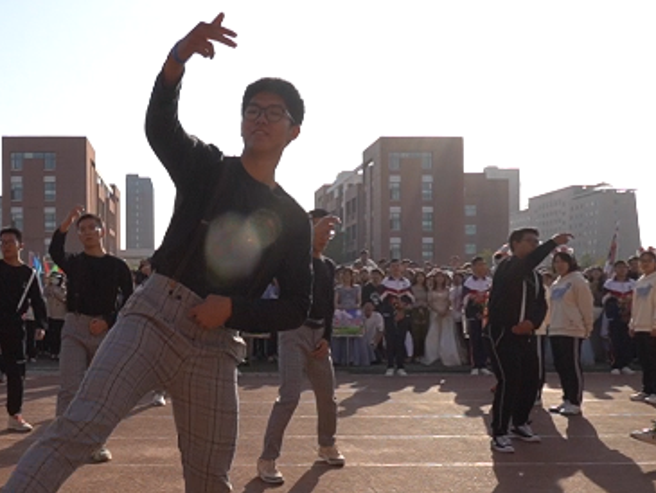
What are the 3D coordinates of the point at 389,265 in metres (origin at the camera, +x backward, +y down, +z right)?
(-19.49, 0.44, 1.29)

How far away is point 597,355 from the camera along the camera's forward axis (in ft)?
60.6

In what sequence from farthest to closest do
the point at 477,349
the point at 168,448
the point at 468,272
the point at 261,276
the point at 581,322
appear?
the point at 468,272
the point at 477,349
the point at 581,322
the point at 168,448
the point at 261,276

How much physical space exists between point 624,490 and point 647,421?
13.2 feet

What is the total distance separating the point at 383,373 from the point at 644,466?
8.87 meters

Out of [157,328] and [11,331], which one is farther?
[11,331]

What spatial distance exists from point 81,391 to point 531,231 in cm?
656

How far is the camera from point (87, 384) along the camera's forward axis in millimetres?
2806

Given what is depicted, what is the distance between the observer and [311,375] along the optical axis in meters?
7.03

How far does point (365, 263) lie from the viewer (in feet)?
64.0

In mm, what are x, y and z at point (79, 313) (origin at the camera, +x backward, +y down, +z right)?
(-7204, 573, -2123)

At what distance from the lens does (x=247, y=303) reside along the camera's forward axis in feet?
9.76

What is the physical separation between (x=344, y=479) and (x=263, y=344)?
11.7 metres

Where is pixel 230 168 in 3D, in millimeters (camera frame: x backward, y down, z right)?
(-3154, -282, -356)

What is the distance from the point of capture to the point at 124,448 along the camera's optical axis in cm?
782

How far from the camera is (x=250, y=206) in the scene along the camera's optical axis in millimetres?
3153

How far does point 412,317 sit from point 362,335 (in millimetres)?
1479

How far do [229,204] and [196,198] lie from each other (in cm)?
12

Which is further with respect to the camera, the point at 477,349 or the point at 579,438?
the point at 477,349

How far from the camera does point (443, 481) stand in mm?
6822

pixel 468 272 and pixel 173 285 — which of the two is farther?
pixel 468 272

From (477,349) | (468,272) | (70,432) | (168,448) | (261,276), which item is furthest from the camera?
(468,272)

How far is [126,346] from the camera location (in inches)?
114
